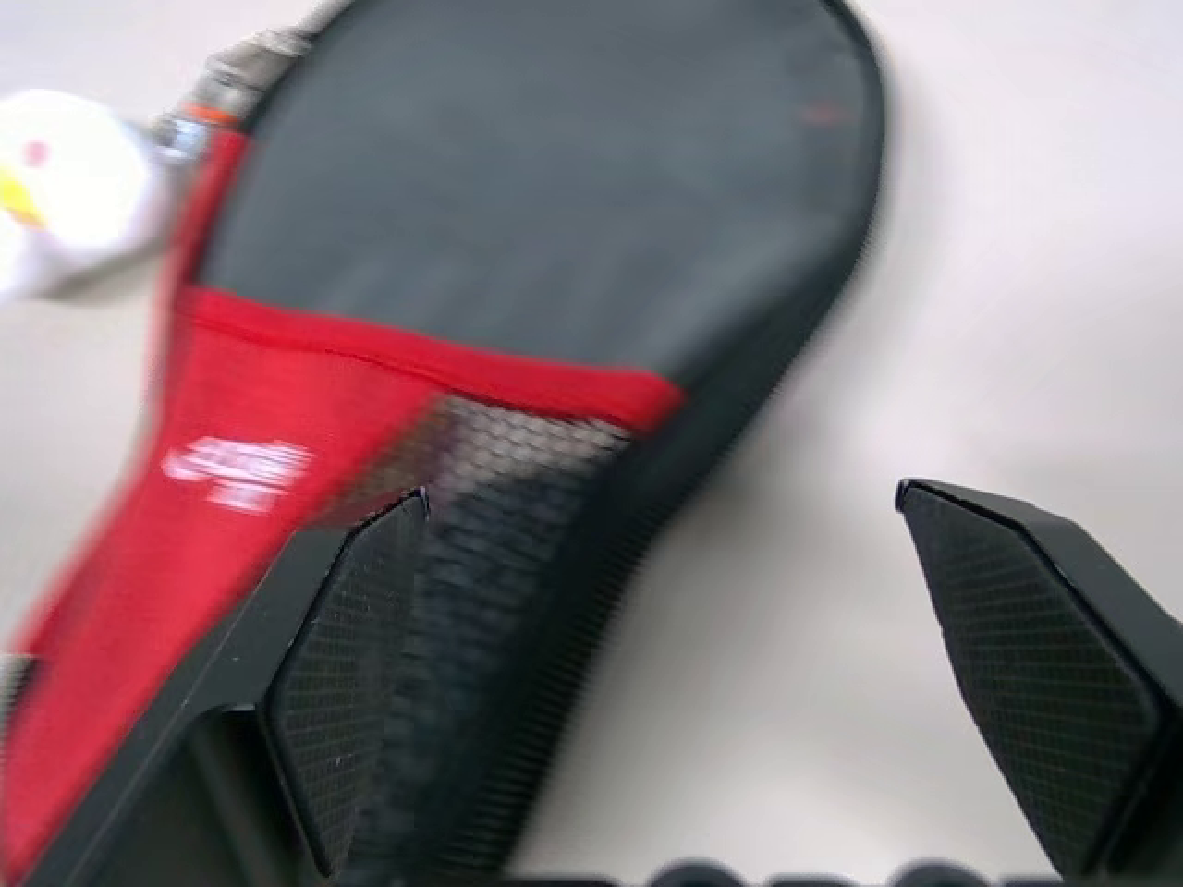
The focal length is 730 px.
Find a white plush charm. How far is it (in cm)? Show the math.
Pixel: (84, 176)
Endpoints: (86, 100), (86, 272)
Span in the image = 272 - 100 = 172 px
Physical span ≈ 4.7 cm
Depth = focal length × physical span / span in the image = 730 × 4.7 / 172 = 19.9 cm
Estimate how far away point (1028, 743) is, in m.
0.075
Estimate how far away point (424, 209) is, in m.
0.192
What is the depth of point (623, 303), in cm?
17.4
